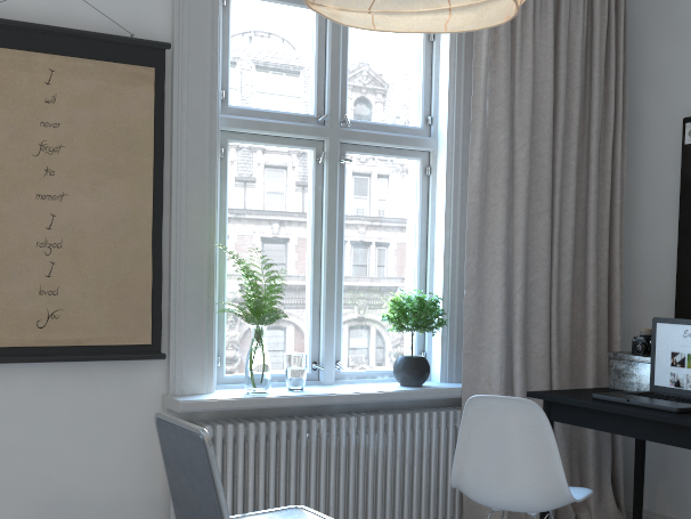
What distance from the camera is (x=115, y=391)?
12.0 feet

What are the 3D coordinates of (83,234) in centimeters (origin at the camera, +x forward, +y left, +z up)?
(356, 90, 8)

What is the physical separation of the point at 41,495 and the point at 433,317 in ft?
5.39

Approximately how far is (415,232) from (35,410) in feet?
5.79

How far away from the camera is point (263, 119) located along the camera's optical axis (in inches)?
158

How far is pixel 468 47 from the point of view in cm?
438

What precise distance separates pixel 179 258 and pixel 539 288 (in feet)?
5.03

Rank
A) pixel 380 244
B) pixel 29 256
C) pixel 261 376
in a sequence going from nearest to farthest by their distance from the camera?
pixel 29 256
pixel 261 376
pixel 380 244

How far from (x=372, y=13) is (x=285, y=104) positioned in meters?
2.55

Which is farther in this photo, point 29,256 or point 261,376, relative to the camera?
point 261,376

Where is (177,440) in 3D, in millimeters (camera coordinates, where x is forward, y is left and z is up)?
(2846, 474, -512)

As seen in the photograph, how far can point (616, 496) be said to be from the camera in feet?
14.6

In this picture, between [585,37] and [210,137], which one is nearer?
[210,137]

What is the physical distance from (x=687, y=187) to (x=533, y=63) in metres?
0.84

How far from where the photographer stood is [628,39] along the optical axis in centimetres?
466

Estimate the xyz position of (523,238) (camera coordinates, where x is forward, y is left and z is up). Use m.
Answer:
(4.19, -0.74, 0.08)

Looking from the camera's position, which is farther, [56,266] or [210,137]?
[210,137]

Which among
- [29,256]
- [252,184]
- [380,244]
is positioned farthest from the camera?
[380,244]

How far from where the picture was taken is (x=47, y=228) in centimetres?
350

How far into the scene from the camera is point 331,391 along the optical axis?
3.92 meters

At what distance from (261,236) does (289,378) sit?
0.58 m

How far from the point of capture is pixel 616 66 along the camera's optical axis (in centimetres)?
452

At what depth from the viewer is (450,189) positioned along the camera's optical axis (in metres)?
4.36
